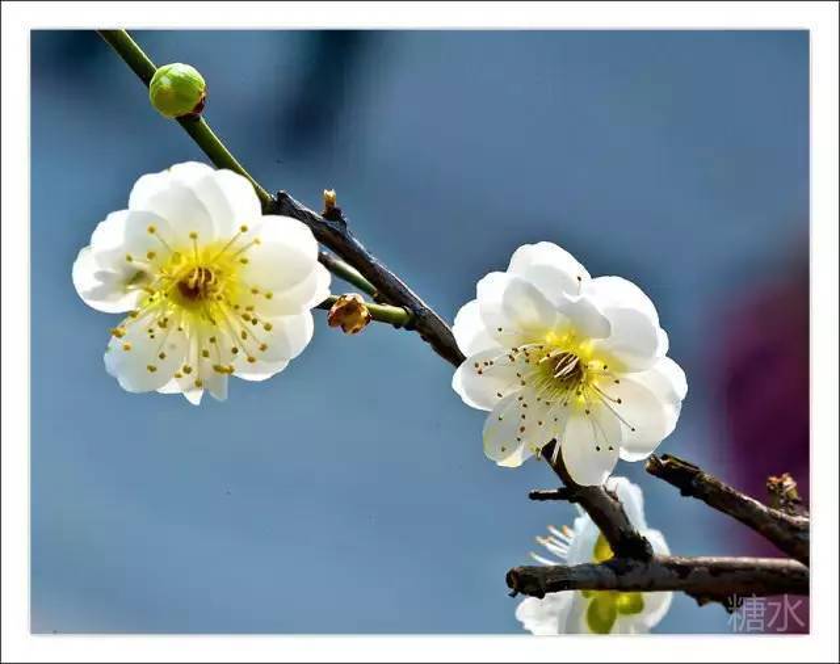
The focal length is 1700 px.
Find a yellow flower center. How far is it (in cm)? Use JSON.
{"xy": [201, 299], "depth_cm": 19.0}
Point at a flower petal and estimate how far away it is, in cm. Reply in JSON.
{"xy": [647, 408], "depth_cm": 19.0}
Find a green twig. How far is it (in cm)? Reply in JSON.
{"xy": [185, 121], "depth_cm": 18.1}
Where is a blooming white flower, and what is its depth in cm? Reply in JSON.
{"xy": [201, 284], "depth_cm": 18.8}
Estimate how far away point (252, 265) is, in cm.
18.4
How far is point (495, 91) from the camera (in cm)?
25.1
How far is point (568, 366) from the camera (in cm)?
19.3
